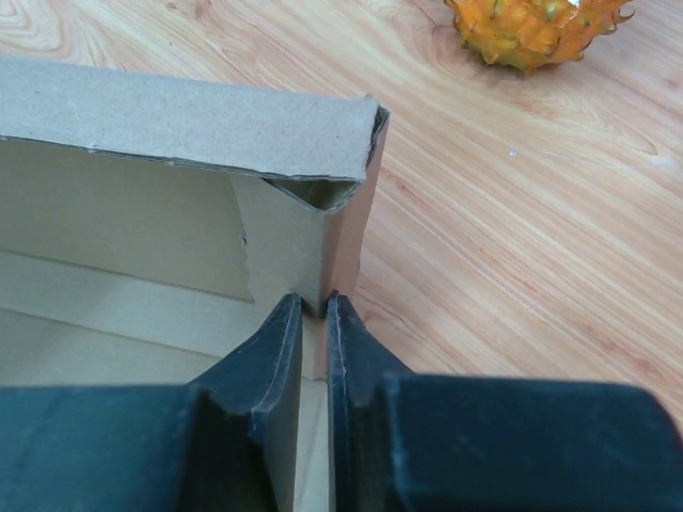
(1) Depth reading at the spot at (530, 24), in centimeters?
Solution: 23.7 cm
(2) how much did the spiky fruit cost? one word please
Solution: unknown
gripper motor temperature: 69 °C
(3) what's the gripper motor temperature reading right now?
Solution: 69 °c
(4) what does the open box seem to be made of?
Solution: it looks like it's made of brown cardboard.
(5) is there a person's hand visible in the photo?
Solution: no, there's no hand in view.
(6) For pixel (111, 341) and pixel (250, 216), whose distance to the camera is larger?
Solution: pixel (111, 341)
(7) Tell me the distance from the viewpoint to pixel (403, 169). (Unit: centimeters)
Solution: 25.8 cm
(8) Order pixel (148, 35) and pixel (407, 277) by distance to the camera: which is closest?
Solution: pixel (407, 277)
